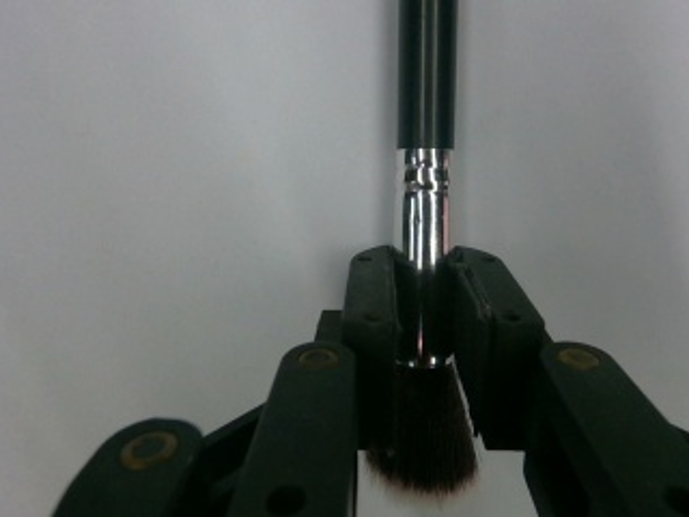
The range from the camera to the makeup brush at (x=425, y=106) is 3.0 in.
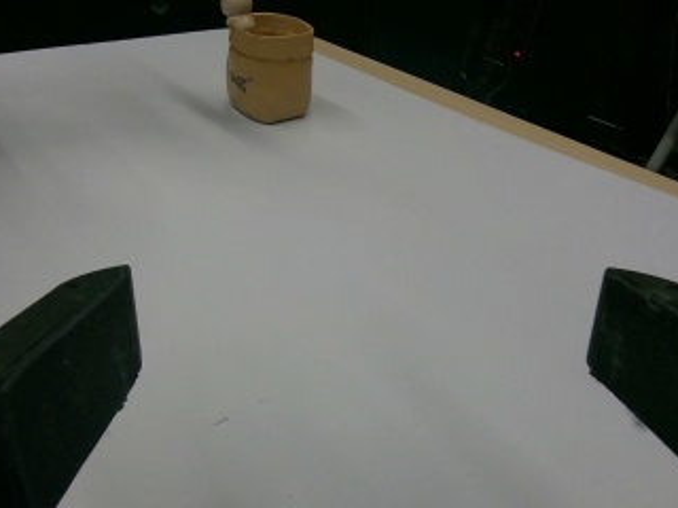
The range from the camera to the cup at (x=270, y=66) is 15.0 in.
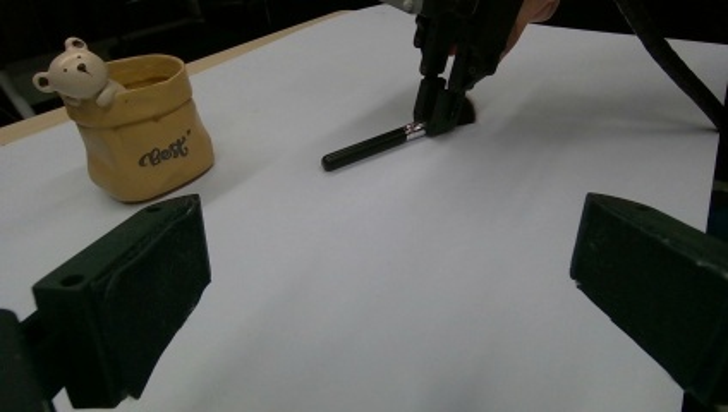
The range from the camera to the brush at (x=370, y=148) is 11.2 in.
